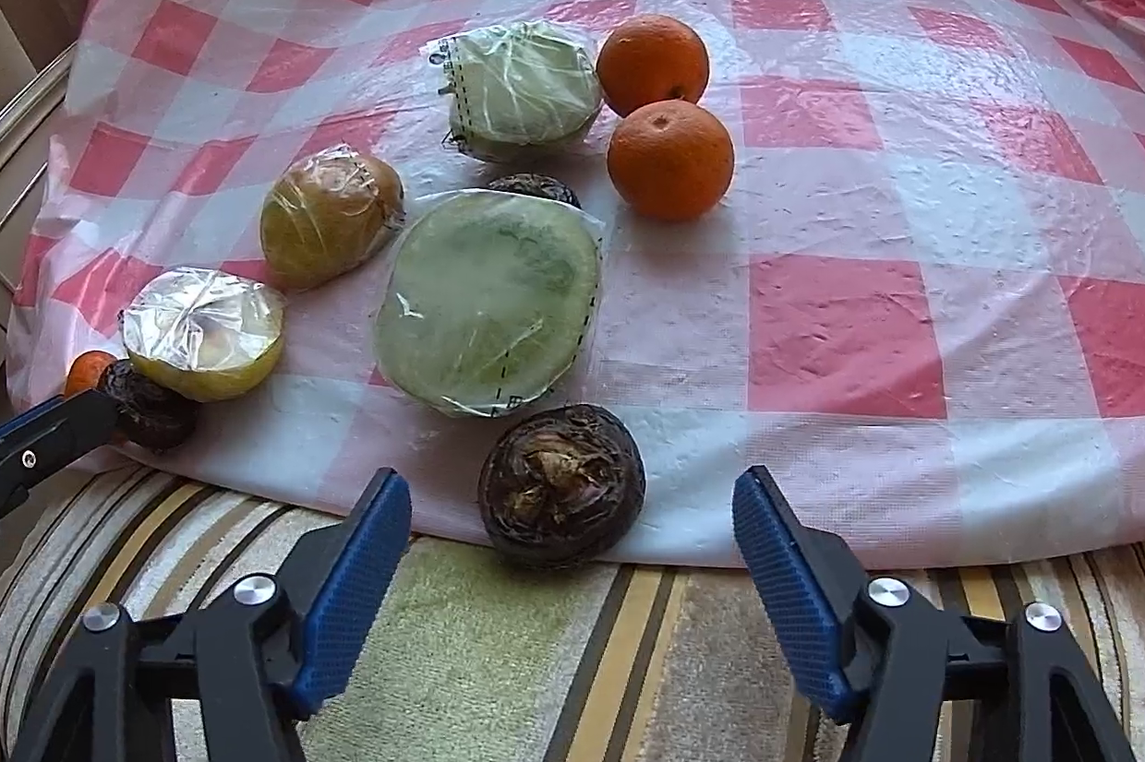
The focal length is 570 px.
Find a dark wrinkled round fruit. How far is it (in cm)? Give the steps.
Position in the image: (560, 491)
Edges: (481, 514), (641, 461)
Size in the image = sqrt((641 - 481)**2 + (514 - 461)**2) = 169 px
True size ~ 3.8 cm
Distance = focal length * true size / size in the image = 570 * 3.8 / 169 = 12.8 cm
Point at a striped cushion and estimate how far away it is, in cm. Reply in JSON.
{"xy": [601, 741], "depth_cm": 8.8}
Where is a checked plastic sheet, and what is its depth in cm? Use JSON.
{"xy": [991, 291], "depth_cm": 14.4}
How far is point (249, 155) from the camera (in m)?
0.293
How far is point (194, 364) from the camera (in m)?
0.151
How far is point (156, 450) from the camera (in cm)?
17.0
